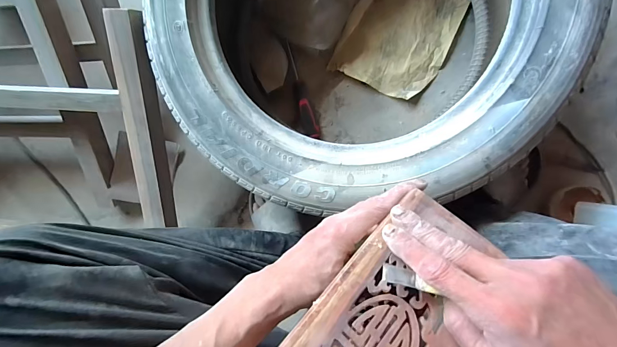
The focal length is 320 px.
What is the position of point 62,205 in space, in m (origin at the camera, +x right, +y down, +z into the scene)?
(-0.560, 0.072, 0.737)

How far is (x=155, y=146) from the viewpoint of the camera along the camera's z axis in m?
0.534

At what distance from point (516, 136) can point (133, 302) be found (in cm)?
44.7

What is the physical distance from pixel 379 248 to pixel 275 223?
13.56 inches

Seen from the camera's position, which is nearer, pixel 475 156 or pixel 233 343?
pixel 233 343

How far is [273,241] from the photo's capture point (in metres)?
0.505

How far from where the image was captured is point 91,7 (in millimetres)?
528

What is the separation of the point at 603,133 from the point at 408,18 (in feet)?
1.287

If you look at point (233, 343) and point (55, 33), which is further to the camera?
point (55, 33)

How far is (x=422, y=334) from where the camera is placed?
0.756 feet

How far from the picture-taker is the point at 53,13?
1.718 feet

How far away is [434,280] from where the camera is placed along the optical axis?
216 millimetres

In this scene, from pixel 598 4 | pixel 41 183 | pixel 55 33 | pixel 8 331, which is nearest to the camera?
pixel 8 331

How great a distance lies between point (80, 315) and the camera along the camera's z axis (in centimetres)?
26.4

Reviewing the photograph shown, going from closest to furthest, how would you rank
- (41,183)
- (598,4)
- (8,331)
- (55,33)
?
(8,331), (598,4), (55,33), (41,183)

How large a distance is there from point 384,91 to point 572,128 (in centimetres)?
33.1

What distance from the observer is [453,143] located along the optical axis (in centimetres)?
39.7

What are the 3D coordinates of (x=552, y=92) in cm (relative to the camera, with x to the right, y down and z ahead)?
(28.4, -9.5, 37.8)

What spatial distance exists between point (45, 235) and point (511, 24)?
56.0cm

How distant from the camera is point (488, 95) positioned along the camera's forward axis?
1.320 ft

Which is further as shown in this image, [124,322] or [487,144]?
[487,144]

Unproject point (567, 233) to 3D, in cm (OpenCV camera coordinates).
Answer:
(32.0, 7.5, 40.0)

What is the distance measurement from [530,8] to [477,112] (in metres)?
0.139
